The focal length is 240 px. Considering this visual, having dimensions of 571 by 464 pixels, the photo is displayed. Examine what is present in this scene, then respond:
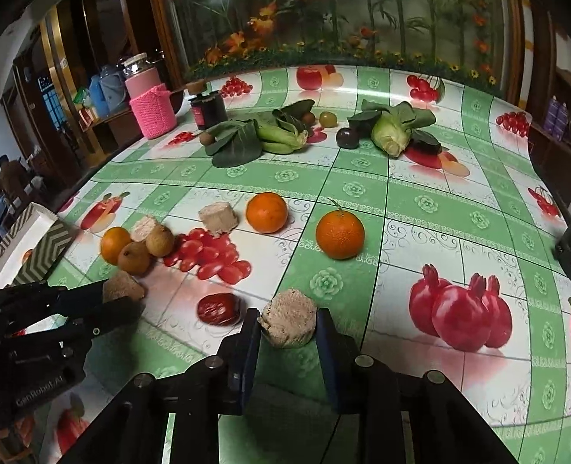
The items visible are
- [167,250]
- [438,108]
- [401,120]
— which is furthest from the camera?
[438,108]

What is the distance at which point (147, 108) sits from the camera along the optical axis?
1.182ft

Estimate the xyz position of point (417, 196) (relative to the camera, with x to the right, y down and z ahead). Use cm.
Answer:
(12.2, -3.5, 19.6)

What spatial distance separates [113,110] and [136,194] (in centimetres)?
148.6

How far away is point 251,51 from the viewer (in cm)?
95.9

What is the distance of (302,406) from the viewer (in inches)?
3.81

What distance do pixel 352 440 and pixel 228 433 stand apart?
6.3cm

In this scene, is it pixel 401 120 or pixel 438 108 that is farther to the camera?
pixel 438 108

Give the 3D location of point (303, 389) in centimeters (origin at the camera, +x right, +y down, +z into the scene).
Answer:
(0.9, 8.0, 10.3)

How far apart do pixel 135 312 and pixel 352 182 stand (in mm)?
211

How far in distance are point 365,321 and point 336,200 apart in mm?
108

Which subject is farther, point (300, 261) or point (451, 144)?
point (451, 144)

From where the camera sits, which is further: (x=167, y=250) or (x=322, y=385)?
(x=167, y=250)

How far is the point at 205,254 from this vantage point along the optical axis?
0.174 metres

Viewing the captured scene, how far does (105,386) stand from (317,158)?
28.6cm

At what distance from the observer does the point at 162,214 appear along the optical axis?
0.219 metres

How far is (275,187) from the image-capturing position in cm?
22.1

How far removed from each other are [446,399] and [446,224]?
0.160 m

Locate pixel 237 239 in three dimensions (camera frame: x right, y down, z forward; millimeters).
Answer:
(-36, 6, 180)

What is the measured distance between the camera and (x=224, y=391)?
0.064 metres

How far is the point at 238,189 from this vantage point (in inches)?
8.92

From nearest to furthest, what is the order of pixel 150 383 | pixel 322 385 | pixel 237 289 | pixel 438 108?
1. pixel 150 383
2. pixel 322 385
3. pixel 237 289
4. pixel 438 108

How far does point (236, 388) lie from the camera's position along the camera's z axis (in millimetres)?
65
